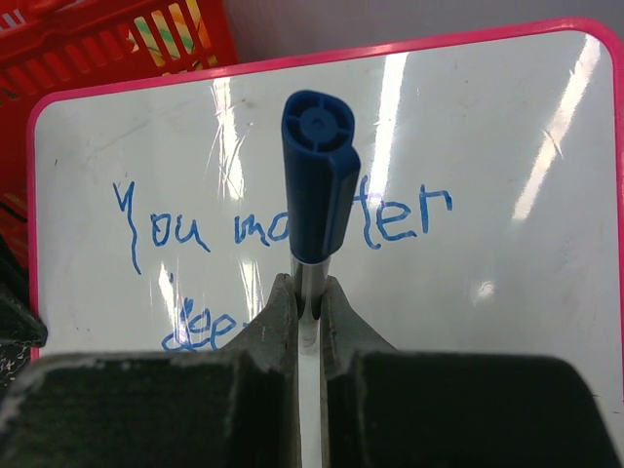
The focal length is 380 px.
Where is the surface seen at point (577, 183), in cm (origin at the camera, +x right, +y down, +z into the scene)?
(12.3, -2.6, 17.7)

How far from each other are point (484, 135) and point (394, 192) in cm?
5.2

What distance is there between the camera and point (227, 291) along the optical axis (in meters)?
0.22

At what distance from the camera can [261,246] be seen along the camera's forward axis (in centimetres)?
21.7

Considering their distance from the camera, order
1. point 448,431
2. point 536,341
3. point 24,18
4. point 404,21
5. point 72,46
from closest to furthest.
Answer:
point 448,431
point 536,341
point 24,18
point 72,46
point 404,21

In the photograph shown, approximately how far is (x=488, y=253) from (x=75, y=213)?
0.820 feet

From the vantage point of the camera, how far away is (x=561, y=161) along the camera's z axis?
0.590ft

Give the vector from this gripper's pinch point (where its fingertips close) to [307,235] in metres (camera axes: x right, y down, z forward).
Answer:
(0.000, -0.020, -0.063)

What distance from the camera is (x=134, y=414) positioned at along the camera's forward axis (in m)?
0.03

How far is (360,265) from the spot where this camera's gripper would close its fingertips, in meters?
0.06

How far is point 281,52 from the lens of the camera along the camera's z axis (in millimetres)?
595

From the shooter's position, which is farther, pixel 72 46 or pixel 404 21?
pixel 404 21

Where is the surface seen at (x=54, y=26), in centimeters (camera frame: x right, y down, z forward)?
(-20.4, -16.5, 29.4)

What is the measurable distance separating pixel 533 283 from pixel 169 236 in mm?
200

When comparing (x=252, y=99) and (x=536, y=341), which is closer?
(x=536, y=341)

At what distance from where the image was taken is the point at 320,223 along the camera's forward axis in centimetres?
8.1

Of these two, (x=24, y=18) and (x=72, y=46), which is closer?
(x=24, y=18)

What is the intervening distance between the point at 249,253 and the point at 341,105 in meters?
0.16

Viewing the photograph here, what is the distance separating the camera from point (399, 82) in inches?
7.88

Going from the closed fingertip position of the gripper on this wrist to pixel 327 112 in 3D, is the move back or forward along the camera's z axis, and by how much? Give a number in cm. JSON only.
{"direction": "back", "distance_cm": 8.5}

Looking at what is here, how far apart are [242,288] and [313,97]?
169 mm

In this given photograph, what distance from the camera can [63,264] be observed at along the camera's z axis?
0.25 metres

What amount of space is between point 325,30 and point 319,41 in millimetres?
19

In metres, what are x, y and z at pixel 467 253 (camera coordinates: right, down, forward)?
(0.075, 0.008, 0.187)

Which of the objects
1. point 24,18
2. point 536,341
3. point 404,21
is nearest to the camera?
point 536,341

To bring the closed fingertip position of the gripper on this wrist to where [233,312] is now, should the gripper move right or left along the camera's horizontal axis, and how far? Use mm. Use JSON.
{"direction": "left", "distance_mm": 46}

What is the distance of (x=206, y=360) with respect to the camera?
3.6 centimetres
